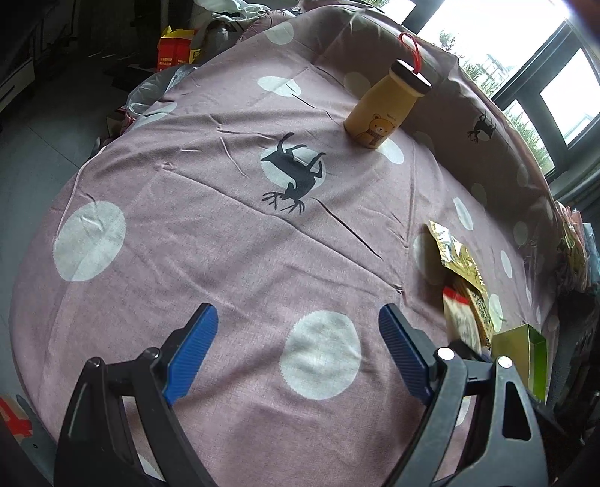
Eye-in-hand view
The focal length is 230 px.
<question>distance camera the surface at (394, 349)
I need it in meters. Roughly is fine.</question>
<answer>About 0.09 meters</answer>
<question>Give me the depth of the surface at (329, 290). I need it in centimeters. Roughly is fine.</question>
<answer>About 18 centimeters</answer>
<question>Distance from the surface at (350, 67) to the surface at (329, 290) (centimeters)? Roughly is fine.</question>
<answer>About 45 centimeters</answer>
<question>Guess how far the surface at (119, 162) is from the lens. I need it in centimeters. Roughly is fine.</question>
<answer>About 15 centimeters</answer>
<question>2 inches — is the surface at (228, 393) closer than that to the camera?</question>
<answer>No</answer>
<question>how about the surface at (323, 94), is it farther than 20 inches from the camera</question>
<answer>No</answer>
